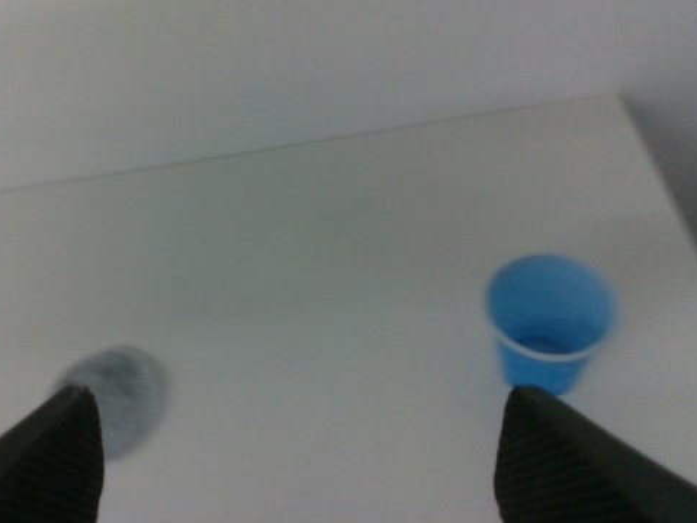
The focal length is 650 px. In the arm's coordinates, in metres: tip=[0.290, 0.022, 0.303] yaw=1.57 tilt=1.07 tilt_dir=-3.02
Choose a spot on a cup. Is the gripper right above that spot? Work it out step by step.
Cup: at (551, 323)
Going straight down, the gripper lands: below the picture
Gap right in the picture ≈ 0.120 m
Gap up in the picture ≈ 0.191 m
Picture right, in the arm's axes = (cos(yaw), sin(yaw)) = (cos(1.57), sin(1.57)) = (0.001, 1.000)
Picture up, in the arm's axes = (-sin(yaw), cos(yaw)) = (-1.000, 0.001)
Move = gap right × picture right + gap up × picture up = 0.120 × (0.001, 1.000) + 0.191 × (-1.000, 0.001) = (-0.191, 0.120) m
New position = tip + move = (0.290, 0.022) + (-0.191, 0.120) = (0.099, 0.142) m
Distance to move = √((-0.191)² + 0.120²) = 0.226 m
Lined up (within 0.02 m)? 0.226 ≥ 0.02, so no
